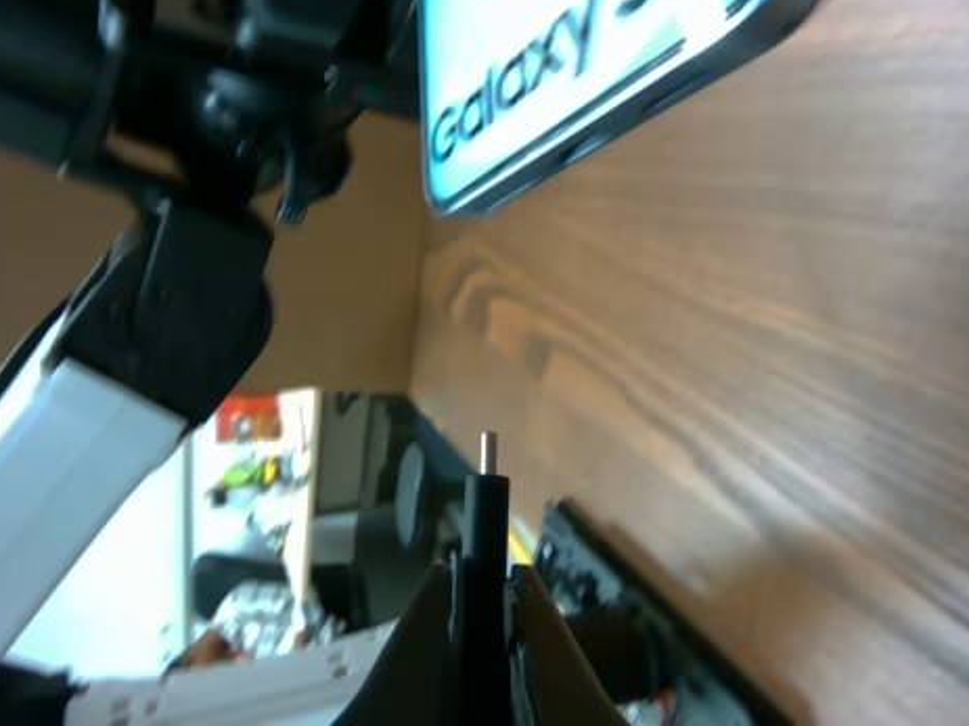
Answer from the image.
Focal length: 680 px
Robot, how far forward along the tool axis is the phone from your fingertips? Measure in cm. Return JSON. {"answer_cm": 1.8}
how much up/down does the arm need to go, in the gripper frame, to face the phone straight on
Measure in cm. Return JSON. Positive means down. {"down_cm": -7.0}
